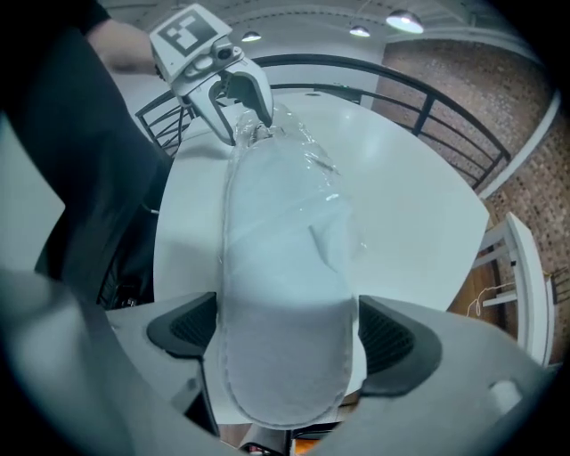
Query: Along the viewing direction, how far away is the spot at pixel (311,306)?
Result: Roughly 84 mm from the viewpoint.
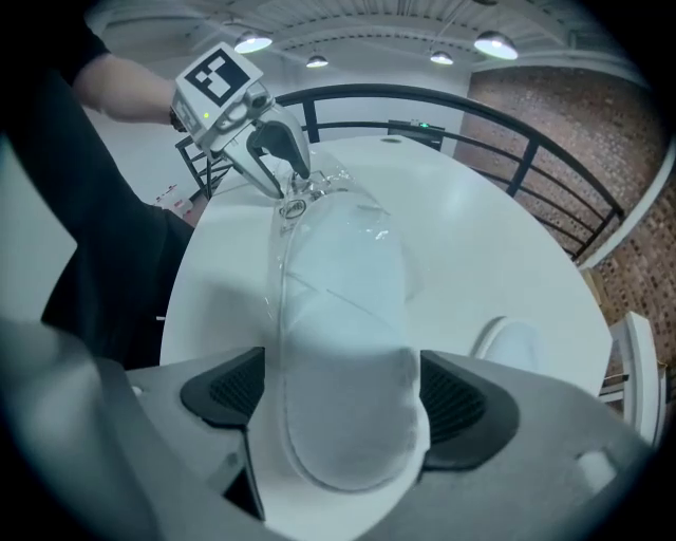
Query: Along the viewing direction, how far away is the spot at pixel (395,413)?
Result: Roughly 79 mm from the viewpoint.
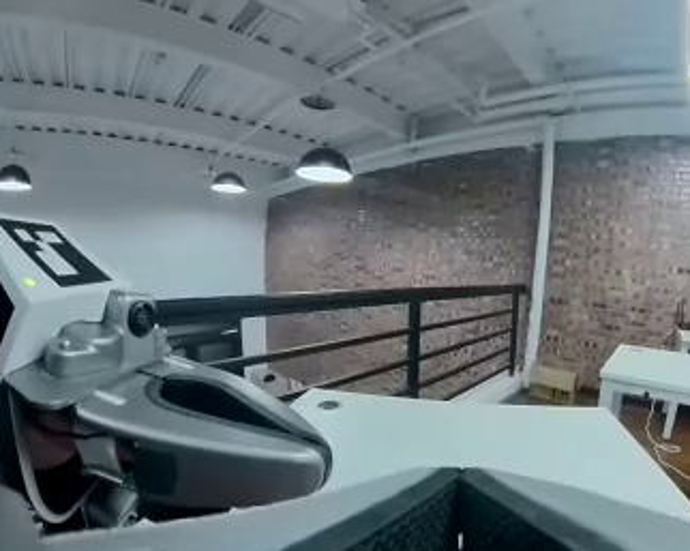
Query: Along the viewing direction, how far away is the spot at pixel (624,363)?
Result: Roughly 882 mm from the viewpoint.
